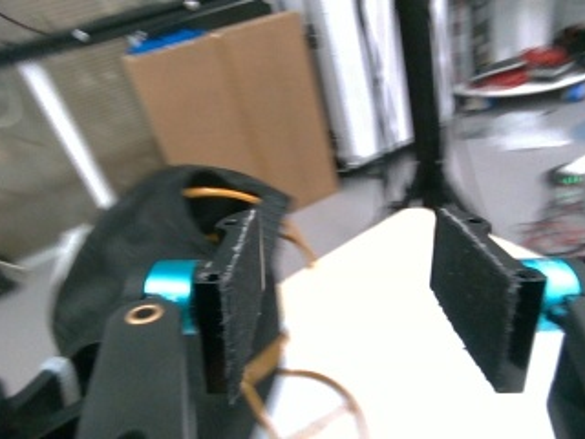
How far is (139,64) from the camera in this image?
1549mm

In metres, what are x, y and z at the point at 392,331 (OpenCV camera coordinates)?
(0.106, 0.119, 0.418)

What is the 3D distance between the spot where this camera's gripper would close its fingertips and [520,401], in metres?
0.308

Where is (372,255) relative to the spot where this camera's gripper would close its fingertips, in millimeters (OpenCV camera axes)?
(96, 42, 429)

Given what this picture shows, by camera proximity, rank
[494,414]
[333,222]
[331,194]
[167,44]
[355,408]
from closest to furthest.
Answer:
[494,414] → [355,408] → [167,44] → [333,222] → [331,194]

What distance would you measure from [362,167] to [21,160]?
1.850 metres

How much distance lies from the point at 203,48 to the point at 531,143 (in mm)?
1658

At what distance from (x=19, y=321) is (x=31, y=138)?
0.947 metres

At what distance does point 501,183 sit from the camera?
176.3 cm

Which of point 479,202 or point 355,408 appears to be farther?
point 479,202

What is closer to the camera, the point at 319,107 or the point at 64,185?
the point at 319,107

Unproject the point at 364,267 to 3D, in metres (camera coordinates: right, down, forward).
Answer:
(0.095, 0.064, 0.520)

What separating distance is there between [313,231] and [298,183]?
0.275m

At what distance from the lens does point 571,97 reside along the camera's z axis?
2.333 m

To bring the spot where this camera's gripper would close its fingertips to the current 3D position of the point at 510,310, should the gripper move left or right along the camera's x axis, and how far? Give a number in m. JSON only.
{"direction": "right", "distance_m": 0.027}

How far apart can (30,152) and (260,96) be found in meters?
1.344

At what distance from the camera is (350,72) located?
1.859 meters

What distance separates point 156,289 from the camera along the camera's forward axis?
77 millimetres

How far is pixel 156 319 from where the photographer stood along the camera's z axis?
0.217 feet

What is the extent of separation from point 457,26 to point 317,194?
1.435 meters

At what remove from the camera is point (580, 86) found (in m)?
2.285

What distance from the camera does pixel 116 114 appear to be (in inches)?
87.55

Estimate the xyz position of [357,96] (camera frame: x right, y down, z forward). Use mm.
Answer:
(317, -599, 1916)

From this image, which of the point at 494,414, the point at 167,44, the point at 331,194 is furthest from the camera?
the point at 331,194

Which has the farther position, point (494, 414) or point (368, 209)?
point (368, 209)

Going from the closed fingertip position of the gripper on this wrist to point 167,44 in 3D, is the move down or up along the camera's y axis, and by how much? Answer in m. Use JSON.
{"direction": "up", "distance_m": 0.701}

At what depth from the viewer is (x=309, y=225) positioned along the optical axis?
192.2 centimetres
